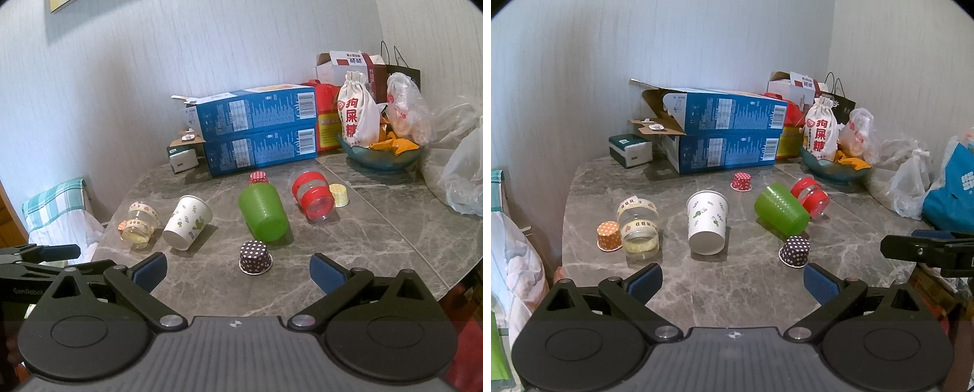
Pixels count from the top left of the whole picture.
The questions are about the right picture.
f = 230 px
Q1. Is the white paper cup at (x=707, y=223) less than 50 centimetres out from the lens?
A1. yes

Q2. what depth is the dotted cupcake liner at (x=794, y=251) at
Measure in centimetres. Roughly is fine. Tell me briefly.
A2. Roughly 31 centimetres.

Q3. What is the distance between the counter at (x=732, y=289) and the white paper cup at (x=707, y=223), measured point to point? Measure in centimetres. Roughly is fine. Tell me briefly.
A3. Around 9 centimetres, point to point.

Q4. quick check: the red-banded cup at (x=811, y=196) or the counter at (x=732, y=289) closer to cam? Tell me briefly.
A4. I'd say the counter.

